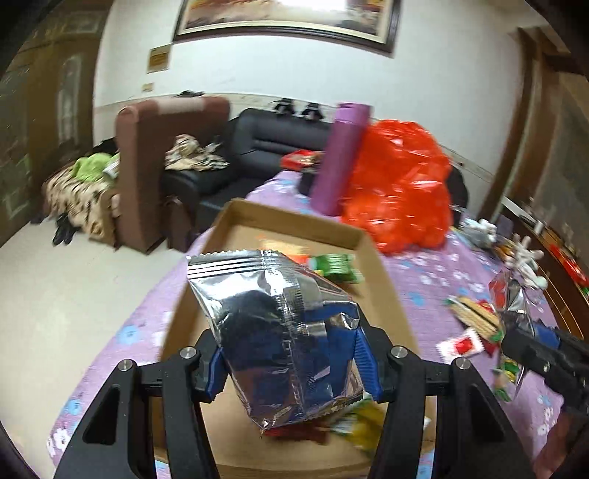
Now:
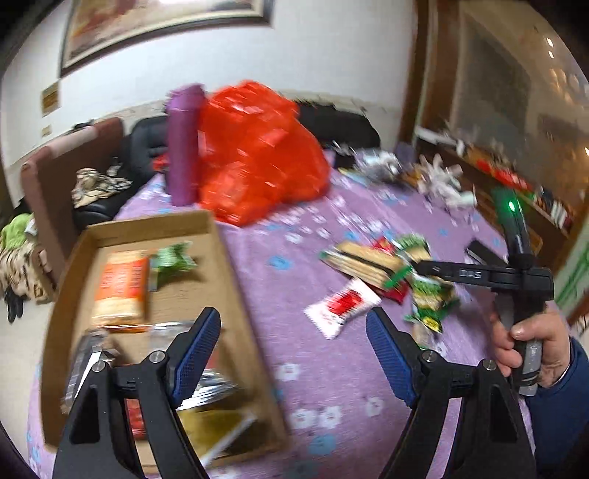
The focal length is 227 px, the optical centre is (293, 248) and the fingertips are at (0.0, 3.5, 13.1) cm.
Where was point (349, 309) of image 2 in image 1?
[466, 351]
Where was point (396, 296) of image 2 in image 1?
[490, 349]
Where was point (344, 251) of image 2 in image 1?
[464, 302]
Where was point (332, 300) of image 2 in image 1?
[457, 340]
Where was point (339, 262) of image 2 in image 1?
[460, 311]
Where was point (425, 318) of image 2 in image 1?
[506, 371]
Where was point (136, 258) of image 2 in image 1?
[297, 253]
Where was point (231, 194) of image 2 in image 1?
[381, 222]
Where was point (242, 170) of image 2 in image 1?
[395, 203]
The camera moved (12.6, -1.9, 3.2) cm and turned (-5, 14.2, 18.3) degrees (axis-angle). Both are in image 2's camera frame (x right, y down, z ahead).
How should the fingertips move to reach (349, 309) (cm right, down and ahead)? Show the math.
Match in image 1: (466, 351)
Lens distortion: too large to triangulate
Estimated depth: about 22.1 cm
Right of the camera: about 5.7 cm
Down from the camera: about 6.3 cm
Offset = (right, down, depth) - fingertips = (5.7, 6.3, 22.1) - (0.0, 3.5, 13.1) = (5.7, 2.8, 9.0) cm
Would the fingertips close on that exact spot? no
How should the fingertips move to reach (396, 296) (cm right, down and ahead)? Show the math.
Match in image 1: (490, 349)
Lens distortion: too large to triangulate
Estimated depth: about 24.0 cm
Right of the camera: about 11.9 cm
Down from the camera: about 5.6 cm
Offset = (right, down, depth) - fingertips = (11.9, 5.6, 24.0) - (0.0, 3.5, 13.1) = (11.9, 2.1, 10.9) cm
Would the fingertips close on that exact spot? no
